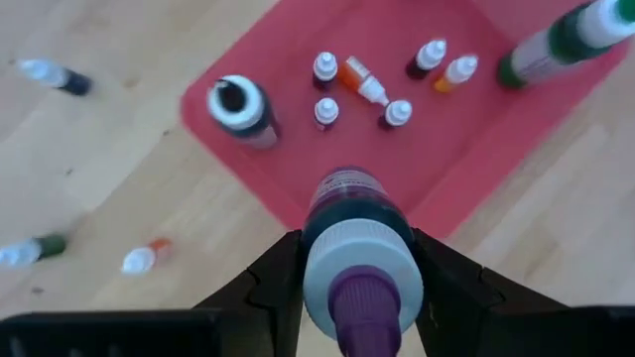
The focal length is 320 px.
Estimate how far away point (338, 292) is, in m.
0.075
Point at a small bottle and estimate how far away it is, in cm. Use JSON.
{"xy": [461, 68], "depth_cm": 24.3}
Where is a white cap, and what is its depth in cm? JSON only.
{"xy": [324, 64], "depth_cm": 24.1}
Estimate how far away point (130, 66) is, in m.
0.266
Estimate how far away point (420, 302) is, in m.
0.078
